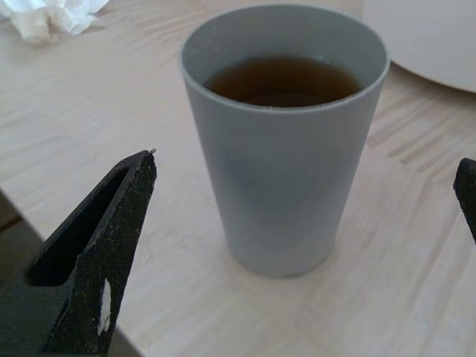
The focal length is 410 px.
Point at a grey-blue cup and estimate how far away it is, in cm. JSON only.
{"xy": [284, 138], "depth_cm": 14.7}
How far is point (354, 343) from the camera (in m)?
0.188
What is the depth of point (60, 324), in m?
0.077
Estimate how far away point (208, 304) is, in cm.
20.4
